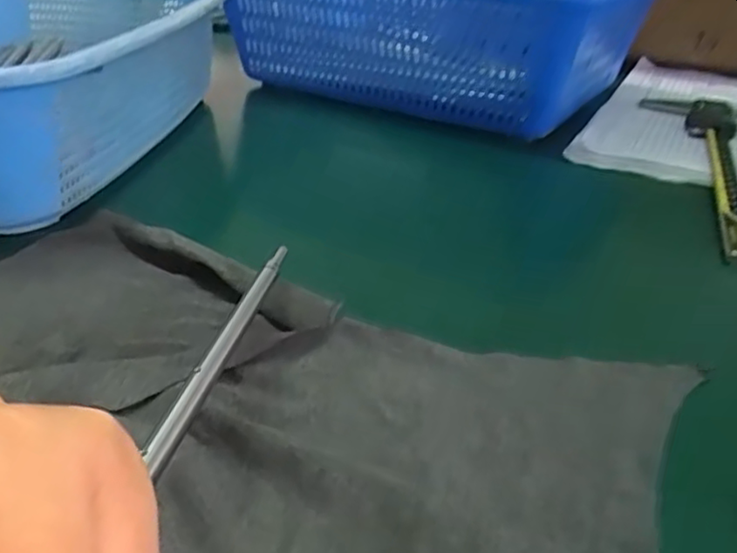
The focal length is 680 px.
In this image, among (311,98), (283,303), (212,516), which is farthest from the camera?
(311,98)

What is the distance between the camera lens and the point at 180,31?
0.424 metres

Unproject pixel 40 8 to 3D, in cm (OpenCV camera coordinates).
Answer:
(-27.3, -22.3, 56.6)

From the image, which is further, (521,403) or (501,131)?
(501,131)

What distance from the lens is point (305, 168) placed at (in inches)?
23.89

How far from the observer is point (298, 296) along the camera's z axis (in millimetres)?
290

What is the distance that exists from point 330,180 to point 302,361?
35.2 cm

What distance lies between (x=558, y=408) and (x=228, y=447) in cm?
11.8

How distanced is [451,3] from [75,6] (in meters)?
0.318

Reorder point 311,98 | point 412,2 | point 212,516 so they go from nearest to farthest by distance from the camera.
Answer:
1. point 212,516
2. point 412,2
3. point 311,98

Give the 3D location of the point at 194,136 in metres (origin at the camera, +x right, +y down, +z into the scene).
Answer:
(-0.141, -0.113, 0.552)

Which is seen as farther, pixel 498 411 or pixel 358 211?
pixel 358 211

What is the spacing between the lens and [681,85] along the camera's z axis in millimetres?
623

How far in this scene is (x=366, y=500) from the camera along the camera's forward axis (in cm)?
20.2

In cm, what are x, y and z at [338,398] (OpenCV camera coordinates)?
(-1.1, 4.4, 24.7)

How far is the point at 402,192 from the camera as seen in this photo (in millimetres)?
560

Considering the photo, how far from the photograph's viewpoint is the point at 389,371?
26.2 centimetres

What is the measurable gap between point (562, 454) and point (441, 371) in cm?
5.5

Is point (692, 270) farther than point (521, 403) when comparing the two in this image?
Yes

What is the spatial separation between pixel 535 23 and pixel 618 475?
1.050ft

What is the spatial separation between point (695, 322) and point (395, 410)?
1.733 feet

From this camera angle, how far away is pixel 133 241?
1.093ft

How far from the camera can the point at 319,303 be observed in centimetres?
28.7
